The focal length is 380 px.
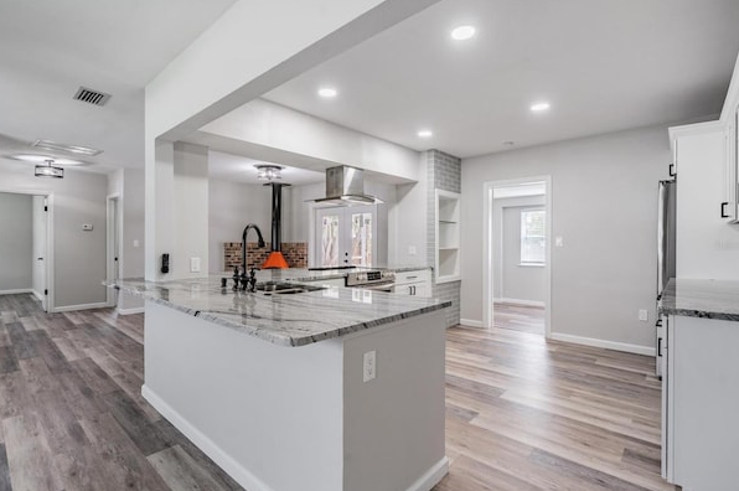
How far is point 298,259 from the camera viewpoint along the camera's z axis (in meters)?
7.91

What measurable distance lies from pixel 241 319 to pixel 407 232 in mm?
3986

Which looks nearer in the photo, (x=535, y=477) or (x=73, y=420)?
(x=535, y=477)

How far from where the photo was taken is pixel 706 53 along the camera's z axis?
8.45 ft

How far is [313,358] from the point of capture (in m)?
1.53

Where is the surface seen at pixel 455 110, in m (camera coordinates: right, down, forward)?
(0.82, -1.29, 3.61)

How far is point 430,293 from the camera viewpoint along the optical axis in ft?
16.5

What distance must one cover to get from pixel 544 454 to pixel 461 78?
8.55 ft

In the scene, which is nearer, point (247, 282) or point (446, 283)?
point (247, 282)

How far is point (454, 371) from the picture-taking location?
3.59 meters

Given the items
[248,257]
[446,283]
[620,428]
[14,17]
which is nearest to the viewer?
[14,17]

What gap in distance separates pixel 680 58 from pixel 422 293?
3276 millimetres

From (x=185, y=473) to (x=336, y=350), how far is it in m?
1.30

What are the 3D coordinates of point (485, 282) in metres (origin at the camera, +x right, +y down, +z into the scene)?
(1.67, 0.53, 5.47)

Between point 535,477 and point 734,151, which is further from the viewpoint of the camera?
point 734,151

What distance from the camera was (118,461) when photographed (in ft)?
6.81

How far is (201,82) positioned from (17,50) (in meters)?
1.29

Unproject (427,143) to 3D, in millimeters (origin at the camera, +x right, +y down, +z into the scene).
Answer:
(726, -1296, 4766)

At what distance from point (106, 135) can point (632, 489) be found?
5.60 meters

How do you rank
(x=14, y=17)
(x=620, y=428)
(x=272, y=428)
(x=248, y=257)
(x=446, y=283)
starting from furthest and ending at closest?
(x=248, y=257) → (x=446, y=283) → (x=620, y=428) → (x=14, y=17) → (x=272, y=428)

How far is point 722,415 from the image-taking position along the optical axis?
5.25 ft

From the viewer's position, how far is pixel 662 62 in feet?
8.81

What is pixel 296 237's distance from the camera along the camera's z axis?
8024mm
